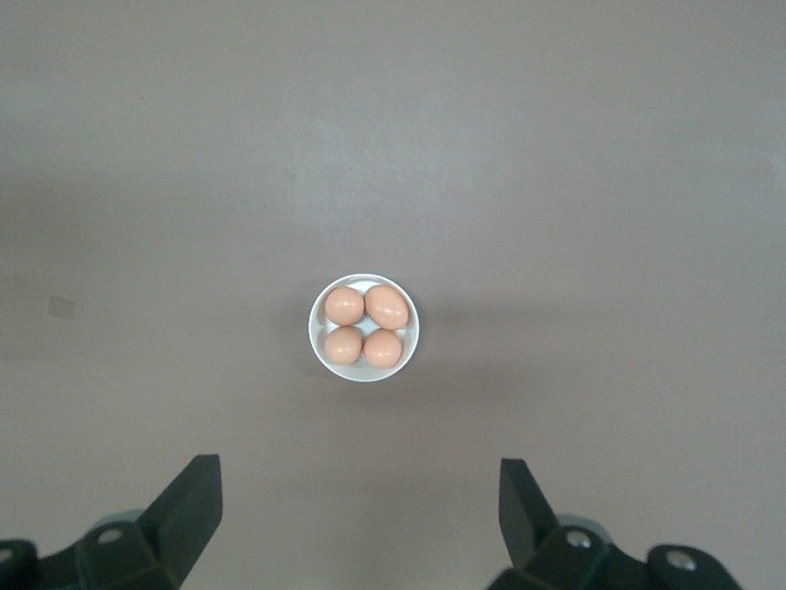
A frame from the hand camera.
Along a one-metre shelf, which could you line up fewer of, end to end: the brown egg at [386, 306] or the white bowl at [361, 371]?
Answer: The white bowl.
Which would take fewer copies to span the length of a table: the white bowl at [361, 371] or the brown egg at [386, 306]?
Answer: The white bowl.
